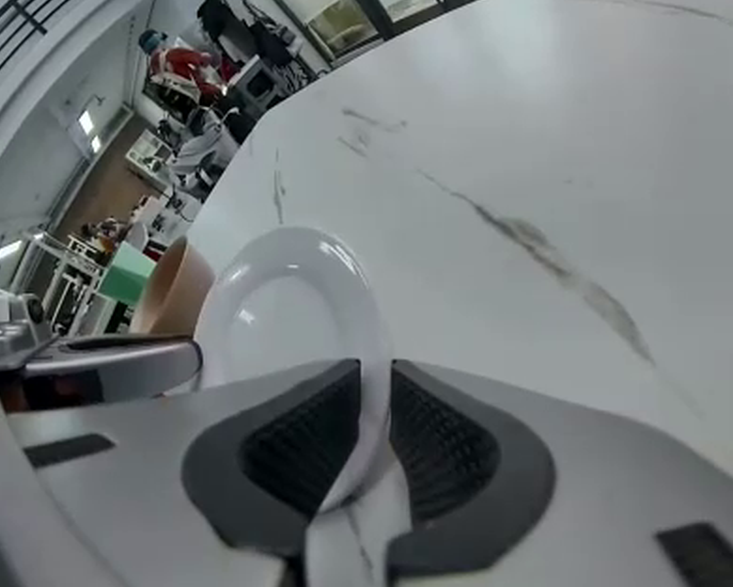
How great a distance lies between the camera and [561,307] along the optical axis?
0.308 ft

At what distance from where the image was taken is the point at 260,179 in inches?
12.81

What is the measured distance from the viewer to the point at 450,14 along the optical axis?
22.7 cm

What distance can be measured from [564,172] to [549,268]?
0.161 ft

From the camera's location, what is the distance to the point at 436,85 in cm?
18.6

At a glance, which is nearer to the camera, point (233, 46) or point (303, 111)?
point (303, 111)

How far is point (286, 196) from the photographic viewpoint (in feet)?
0.850

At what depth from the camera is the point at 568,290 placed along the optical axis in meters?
0.094

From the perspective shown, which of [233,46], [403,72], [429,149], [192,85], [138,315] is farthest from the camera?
[233,46]

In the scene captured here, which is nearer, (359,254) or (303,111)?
(359,254)

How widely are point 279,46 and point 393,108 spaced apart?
117.55 inches

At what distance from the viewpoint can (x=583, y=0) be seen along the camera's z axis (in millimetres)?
115

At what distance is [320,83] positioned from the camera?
0.366 meters

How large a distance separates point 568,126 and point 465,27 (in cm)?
20.4

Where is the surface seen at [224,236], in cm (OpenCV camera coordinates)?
(-17.2, -6.3, 32.1)

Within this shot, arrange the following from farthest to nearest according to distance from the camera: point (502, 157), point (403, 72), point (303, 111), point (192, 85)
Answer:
1. point (192, 85)
2. point (303, 111)
3. point (403, 72)
4. point (502, 157)

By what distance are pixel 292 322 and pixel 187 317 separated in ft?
0.420

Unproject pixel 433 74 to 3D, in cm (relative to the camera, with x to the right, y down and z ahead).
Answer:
(5.9, -18.8, 19.6)

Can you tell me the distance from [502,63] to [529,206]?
13.6 centimetres

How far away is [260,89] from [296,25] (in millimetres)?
1063

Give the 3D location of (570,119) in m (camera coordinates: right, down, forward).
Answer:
(0.108, -0.085, 0.109)

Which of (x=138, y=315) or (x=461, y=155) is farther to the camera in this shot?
(x=138, y=315)

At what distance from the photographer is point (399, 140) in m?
0.188
